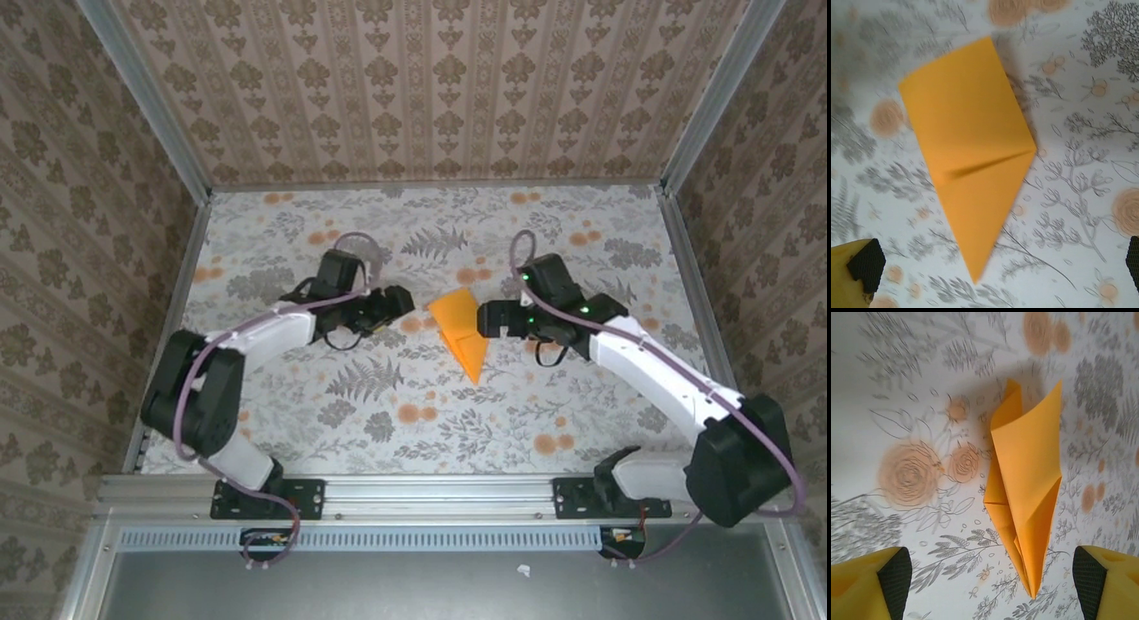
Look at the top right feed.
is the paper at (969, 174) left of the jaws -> Yes
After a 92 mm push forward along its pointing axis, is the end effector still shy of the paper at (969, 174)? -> Yes
